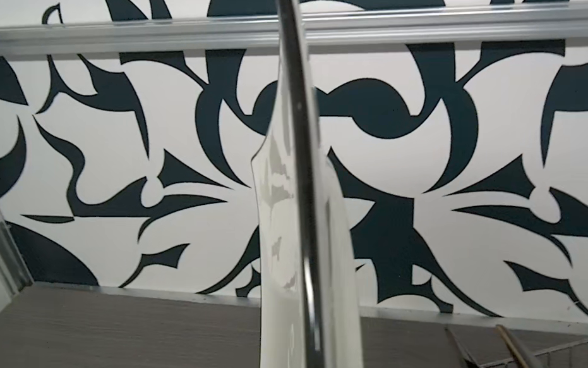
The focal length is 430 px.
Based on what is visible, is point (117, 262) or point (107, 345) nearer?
point (107, 345)

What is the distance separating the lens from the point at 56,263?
0.82 m

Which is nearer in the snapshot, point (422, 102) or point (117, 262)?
point (422, 102)

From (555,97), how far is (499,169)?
4.24 inches

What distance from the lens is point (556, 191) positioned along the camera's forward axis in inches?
20.73

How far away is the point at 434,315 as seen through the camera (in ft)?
2.13

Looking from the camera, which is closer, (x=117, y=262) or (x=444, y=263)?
(x=444, y=263)

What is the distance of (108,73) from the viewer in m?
0.61

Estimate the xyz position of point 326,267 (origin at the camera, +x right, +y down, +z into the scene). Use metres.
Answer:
(0.007, 0.016, 0.085)

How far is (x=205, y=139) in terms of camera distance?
0.62m

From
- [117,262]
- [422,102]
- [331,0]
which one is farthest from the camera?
[117,262]

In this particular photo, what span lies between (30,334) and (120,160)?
0.29 metres

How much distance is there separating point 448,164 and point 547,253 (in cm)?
19.4

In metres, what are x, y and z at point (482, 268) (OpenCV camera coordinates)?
(0.281, 0.118, 0.609)

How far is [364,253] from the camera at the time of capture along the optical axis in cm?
64.9

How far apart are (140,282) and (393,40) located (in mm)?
592

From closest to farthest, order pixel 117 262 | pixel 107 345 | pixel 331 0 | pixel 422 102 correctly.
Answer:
pixel 331 0
pixel 422 102
pixel 107 345
pixel 117 262

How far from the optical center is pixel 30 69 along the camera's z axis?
0.63 meters

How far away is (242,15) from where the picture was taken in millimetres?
518

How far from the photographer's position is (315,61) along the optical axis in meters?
0.53

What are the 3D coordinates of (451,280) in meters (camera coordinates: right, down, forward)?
(0.242, 0.138, 0.631)

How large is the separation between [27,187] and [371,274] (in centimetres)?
57.5

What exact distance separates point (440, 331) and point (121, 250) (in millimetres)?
537
